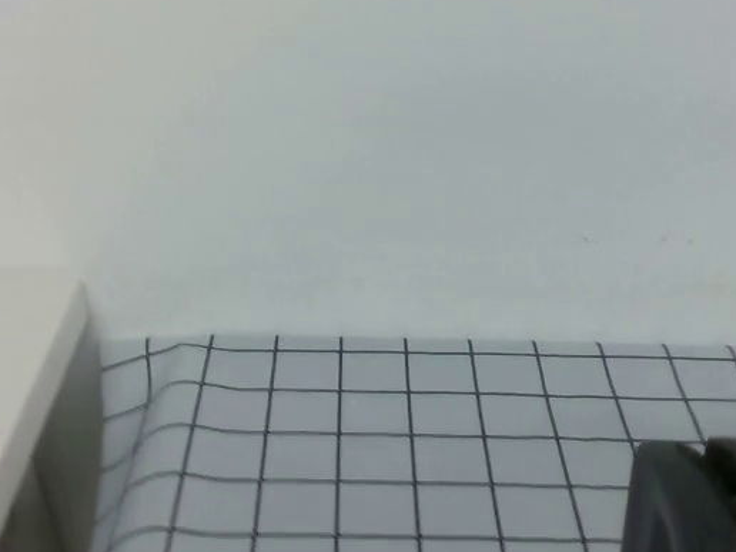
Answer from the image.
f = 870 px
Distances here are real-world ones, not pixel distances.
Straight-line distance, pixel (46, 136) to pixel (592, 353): 434 mm.
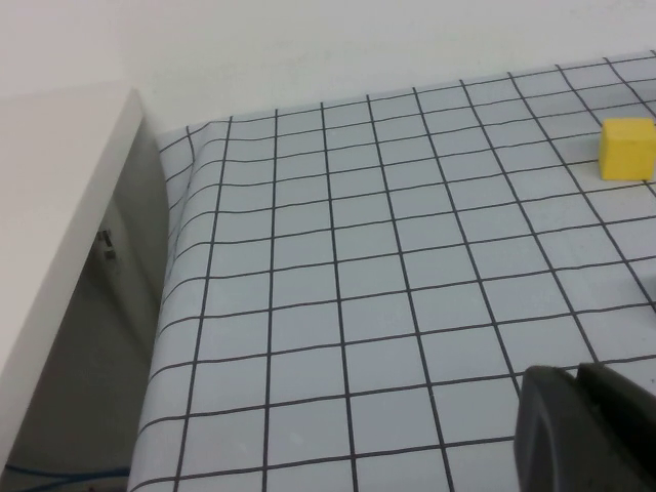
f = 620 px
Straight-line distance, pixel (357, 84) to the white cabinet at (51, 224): 355 mm.
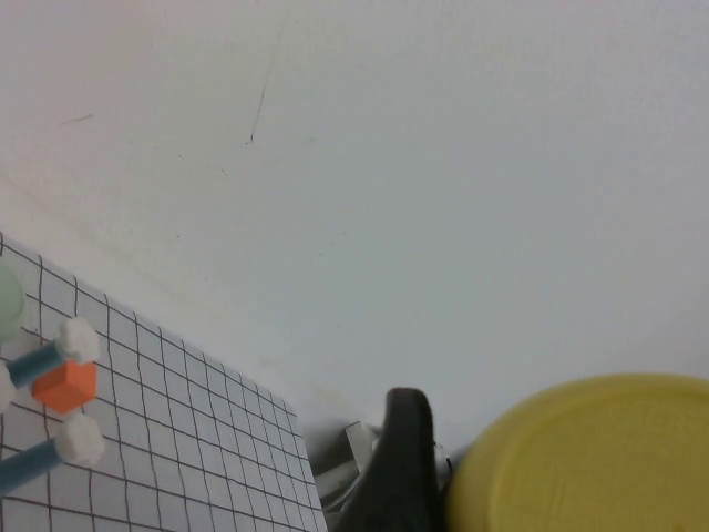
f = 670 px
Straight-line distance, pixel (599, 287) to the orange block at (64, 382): 783 mm.
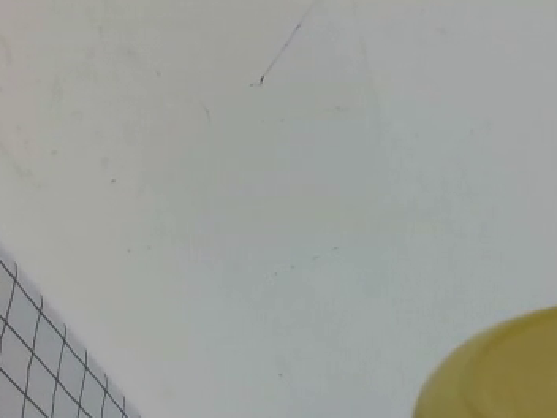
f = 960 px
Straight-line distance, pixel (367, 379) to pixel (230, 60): 427 mm.
